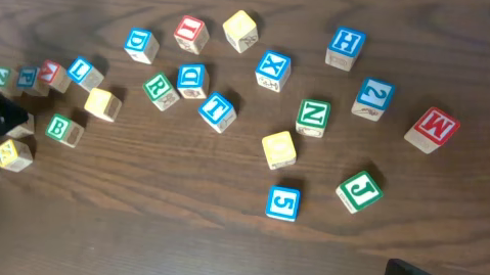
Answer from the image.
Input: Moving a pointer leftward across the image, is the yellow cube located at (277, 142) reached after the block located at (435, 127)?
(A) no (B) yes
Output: (B) yes
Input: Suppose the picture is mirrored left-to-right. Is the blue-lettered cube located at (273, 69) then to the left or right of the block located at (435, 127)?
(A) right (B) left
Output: (A) right
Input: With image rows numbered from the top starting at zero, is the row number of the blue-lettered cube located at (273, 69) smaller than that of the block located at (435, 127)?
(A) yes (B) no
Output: (A) yes
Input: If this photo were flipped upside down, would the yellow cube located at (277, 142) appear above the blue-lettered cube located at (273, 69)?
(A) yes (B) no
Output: (A) yes
